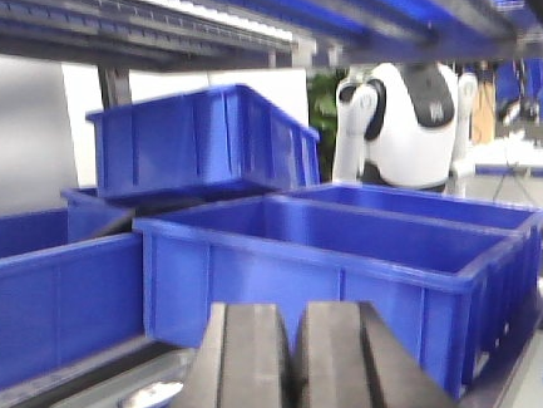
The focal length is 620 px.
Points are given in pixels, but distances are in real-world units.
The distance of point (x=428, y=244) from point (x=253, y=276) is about 373 mm.
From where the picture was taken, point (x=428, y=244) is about 1031 mm away.
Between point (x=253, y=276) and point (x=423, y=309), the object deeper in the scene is point (x=253, y=276).
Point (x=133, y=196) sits 1153 mm from the camera.
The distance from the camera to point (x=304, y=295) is 766 mm.
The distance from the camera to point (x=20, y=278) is 779 mm.
